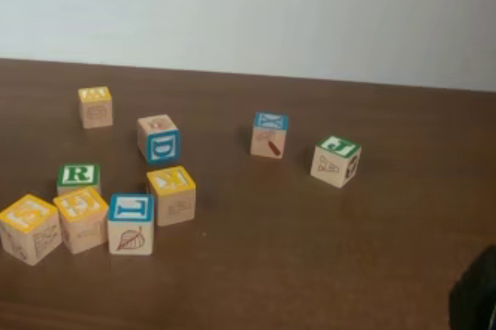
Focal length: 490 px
**Should the jaws be shifted right to match up with the blue-faced cube @ (132, 206)?**
no

**If I wanted my jaws lined up with the yellow block @ (172, 181), how far would I slide sideways?**
left: 7 millimeters

**Along the approach direction, how far must the gripper still advance to reach the yellow block @ (172, 181)?**
approx. 246 millimeters

**From the camera, how far is the blue-faced cube @ (132, 206)?**
approx. 340 millimeters

